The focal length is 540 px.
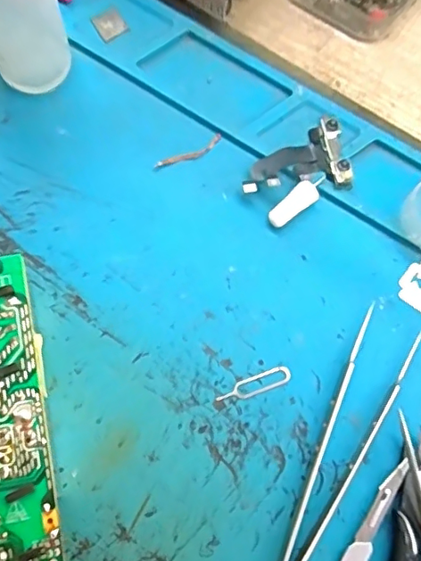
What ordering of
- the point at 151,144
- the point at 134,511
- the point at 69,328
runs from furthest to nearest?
1. the point at 151,144
2. the point at 69,328
3. the point at 134,511

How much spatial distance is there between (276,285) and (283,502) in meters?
0.093

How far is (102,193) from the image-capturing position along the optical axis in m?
0.254

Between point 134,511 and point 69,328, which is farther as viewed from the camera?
point 69,328

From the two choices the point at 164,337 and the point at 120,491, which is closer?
the point at 120,491

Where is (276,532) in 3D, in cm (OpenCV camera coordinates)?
(2.6, 10.2, 20.8)

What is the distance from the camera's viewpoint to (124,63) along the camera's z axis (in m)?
0.270

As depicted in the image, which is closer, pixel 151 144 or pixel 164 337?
pixel 164 337

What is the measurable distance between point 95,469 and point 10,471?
1.45 inches

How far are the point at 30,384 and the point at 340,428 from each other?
0.418 feet

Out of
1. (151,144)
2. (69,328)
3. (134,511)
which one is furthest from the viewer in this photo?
(151,144)

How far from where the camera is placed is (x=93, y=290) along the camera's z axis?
9.34 inches

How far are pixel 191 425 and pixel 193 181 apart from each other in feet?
0.363

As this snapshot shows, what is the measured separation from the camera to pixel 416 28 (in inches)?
11.57

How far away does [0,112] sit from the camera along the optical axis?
0.259 m

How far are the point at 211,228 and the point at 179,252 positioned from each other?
0.060ft

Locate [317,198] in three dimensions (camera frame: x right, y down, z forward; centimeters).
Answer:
(4.6, -3.5, 25.0)

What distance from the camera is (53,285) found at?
0.774 ft

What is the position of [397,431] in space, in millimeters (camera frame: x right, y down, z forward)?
(76, 63, 221)

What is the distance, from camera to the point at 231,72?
0.274 m

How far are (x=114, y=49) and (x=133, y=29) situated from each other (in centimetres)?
1.4

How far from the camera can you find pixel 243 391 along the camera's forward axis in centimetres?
22.7

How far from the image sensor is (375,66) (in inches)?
11.24
